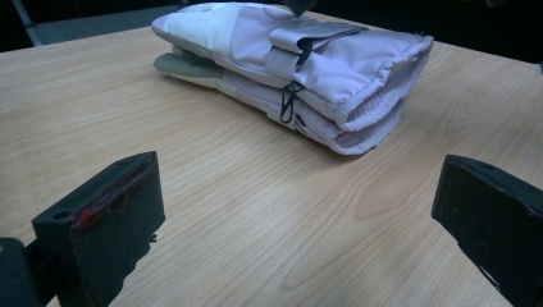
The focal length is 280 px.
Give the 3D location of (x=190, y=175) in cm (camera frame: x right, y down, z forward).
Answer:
(-5.4, 1.5, 18.5)

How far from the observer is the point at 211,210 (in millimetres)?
162

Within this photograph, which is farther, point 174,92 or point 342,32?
point 174,92

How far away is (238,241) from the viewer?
14.7 centimetres

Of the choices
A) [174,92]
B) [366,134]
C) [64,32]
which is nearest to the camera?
[366,134]

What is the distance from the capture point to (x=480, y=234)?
0.073 metres

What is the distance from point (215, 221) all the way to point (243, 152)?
6.4 cm

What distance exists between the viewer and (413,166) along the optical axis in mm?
195

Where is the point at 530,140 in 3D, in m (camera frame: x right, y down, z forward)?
(0.207, -0.011, 0.221)

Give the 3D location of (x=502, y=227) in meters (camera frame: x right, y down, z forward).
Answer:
(0.056, 0.018, 0.067)

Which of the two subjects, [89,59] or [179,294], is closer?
[179,294]

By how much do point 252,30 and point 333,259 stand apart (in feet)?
0.564

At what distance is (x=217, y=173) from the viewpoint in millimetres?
187

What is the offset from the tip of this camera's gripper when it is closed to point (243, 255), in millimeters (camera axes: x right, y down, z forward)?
(-24, 44, 27)

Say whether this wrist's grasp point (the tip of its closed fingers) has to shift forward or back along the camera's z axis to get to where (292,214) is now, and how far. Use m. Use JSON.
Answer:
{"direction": "forward", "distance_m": 0.047}

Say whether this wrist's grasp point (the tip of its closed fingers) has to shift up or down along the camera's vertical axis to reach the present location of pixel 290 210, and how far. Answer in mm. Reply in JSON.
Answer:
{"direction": "down", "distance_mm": 26}

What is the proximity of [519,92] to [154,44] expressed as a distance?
1.483 ft

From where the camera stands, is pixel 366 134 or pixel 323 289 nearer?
pixel 323 289

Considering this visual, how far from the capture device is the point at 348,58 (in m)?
0.177

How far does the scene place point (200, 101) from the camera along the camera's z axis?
0.266m

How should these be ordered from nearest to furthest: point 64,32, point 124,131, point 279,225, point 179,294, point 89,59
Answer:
point 179,294 → point 279,225 → point 124,131 → point 89,59 → point 64,32

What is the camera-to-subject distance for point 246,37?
0.212 m

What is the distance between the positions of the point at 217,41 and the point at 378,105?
133 millimetres

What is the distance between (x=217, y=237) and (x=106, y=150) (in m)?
0.119

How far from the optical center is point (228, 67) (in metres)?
0.223

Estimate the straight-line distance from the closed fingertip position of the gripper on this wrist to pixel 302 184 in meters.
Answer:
0.069

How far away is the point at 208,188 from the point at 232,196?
0.057 feet
